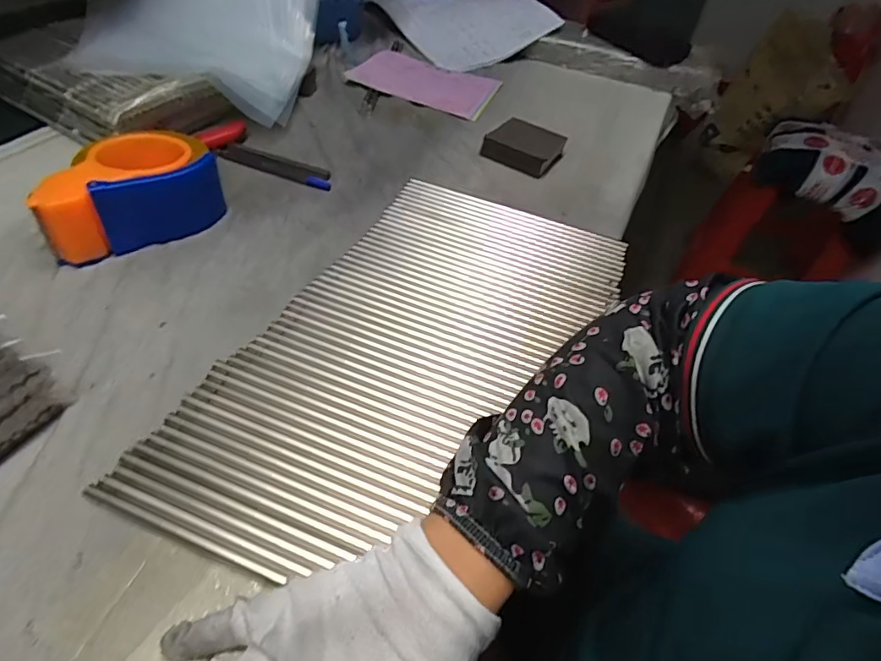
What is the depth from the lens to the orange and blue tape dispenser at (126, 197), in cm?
44.1
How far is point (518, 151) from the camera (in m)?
0.584
